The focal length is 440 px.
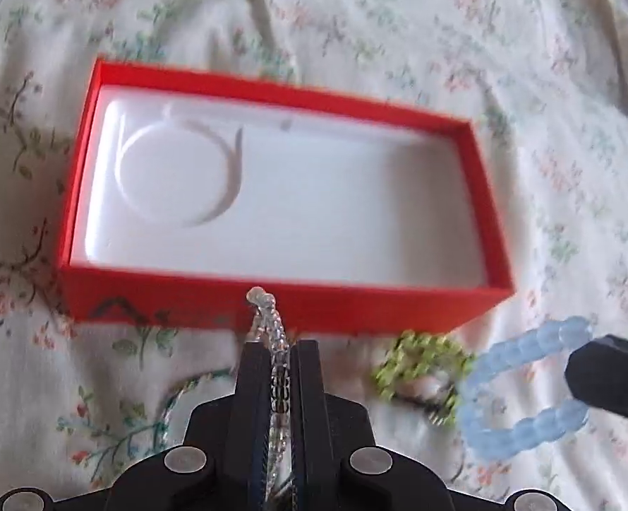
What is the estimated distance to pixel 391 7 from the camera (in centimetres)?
39.9

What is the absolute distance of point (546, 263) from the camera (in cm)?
31.4

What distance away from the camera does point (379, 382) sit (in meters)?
0.232

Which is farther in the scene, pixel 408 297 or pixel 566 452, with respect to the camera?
pixel 566 452

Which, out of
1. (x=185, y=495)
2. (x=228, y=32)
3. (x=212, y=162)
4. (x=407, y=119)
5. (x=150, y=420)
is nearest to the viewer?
(x=185, y=495)

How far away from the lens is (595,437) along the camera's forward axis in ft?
0.895

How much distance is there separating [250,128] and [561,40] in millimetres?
434

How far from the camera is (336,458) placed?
8.6 centimetres

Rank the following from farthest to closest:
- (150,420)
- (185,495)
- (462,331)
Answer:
(462,331), (150,420), (185,495)

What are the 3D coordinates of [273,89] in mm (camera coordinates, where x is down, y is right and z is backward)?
(-72, -17, -216)

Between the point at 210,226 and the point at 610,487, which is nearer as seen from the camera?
the point at 210,226

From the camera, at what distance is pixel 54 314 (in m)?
0.193

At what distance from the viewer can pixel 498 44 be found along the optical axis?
450 millimetres

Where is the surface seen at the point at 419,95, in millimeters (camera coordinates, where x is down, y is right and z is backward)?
(-106, 72, -332)

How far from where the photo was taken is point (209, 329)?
8.58 inches

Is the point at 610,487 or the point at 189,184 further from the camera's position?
the point at 610,487

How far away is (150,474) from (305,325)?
0.476ft

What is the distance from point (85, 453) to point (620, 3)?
2.154 ft

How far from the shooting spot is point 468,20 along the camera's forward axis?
444 millimetres

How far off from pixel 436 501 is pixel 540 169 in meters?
0.333

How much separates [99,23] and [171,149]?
0.400 feet

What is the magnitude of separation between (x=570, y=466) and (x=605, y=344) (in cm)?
15.9

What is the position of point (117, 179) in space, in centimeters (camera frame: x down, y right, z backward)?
(-3.0, -7.9, -19.6)
